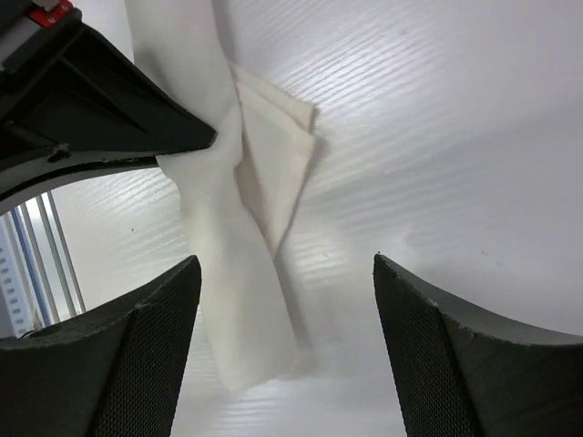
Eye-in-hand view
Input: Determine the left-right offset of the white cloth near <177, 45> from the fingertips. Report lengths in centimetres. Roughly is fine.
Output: Left 6 cm.
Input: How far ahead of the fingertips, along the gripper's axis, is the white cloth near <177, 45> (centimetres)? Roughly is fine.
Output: 12 cm.
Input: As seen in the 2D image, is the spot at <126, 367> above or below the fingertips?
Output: Below.
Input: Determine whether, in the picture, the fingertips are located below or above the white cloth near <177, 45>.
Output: Below.
